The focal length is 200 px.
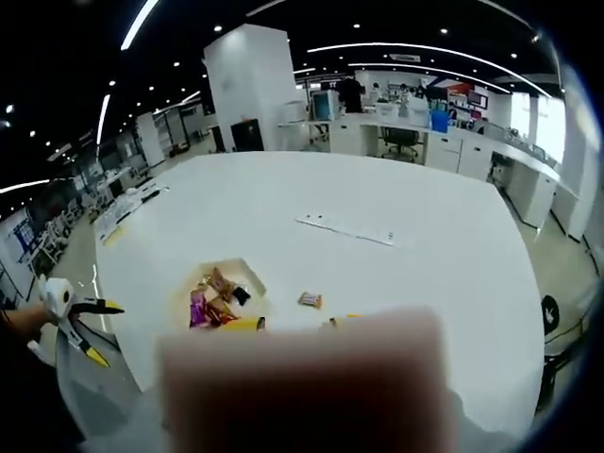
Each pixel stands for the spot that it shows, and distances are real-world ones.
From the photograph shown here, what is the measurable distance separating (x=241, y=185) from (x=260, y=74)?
2409mm

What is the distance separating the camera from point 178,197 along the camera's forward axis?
0.855 metres

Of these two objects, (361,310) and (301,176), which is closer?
(361,310)

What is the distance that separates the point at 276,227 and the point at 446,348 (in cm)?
48.0

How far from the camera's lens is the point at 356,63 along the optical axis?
4.600m

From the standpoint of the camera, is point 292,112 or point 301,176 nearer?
point 301,176

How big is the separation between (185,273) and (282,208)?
1.124 ft

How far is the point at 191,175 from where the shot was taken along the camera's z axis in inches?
45.01

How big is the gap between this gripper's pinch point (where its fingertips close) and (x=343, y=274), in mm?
266

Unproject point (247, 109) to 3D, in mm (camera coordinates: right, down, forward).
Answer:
(-760, -1734, 2431)

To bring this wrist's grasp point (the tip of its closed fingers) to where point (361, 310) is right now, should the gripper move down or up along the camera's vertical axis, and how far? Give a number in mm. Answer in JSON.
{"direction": "down", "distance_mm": 81}

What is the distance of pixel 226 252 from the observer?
0.479m

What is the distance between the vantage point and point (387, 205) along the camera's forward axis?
54.9 centimetres

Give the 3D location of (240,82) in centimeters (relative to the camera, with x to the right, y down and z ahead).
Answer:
(-86.5, -210.7, 220.3)

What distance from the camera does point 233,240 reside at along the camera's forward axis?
517mm

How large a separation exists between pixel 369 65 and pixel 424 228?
6893 mm

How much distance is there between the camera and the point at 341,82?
330.8 cm

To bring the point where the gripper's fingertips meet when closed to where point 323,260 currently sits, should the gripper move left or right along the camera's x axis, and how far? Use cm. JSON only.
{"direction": "right", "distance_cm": 3.6}

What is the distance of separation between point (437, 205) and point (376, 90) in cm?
659.0

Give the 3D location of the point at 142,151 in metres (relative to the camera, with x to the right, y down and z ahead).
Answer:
(-4.697, -2.333, 4.247)

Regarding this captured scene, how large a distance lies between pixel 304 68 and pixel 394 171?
21.166 feet

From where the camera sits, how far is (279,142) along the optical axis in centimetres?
280.3

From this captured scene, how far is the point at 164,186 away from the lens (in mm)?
1087

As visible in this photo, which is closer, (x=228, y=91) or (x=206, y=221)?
(x=206, y=221)

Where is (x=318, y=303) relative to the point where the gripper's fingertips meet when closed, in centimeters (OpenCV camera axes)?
(2.0, 7.4, 20.6)

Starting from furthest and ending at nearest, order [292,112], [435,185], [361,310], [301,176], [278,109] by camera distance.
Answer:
[278,109]
[292,112]
[301,176]
[435,185]
[361,310]

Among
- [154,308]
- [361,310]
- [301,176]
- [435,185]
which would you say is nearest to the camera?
[361,310]
